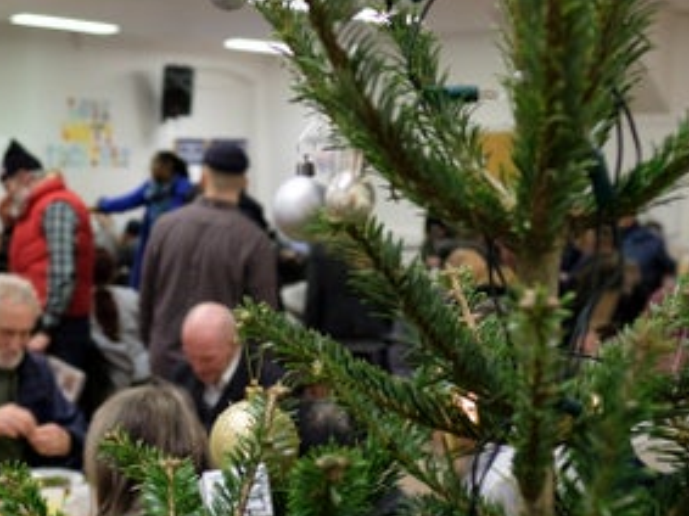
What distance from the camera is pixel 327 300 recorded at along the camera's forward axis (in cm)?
559

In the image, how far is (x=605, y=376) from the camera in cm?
68

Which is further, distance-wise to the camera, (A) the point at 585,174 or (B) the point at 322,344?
(B) the point at 322,344

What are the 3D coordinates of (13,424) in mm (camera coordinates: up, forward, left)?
(-543, 3662, 1075)

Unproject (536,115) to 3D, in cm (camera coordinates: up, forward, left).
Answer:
(7, 61, -10)

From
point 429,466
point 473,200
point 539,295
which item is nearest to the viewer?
point 539,295

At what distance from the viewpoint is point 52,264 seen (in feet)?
17.6

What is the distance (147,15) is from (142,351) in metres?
7.79

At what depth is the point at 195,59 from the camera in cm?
1680

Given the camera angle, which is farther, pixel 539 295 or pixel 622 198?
pixel 622 198

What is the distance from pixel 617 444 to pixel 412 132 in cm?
21

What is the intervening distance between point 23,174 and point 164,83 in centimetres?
1025

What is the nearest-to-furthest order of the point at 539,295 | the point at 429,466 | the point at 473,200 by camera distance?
the point at 539,295 < the point at 473,200 < the point at 429,466

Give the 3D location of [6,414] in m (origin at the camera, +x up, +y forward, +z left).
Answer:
(-0.51, 3.66, 1.10)

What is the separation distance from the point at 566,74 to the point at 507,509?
0.40 m

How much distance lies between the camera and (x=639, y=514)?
62cm

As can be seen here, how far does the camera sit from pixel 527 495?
0.65 m

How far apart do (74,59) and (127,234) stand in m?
4.31

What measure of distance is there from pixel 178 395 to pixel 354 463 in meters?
1.61

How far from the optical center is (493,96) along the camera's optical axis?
69 centimetres

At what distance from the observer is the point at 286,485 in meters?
0.78

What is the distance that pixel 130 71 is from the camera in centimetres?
1556
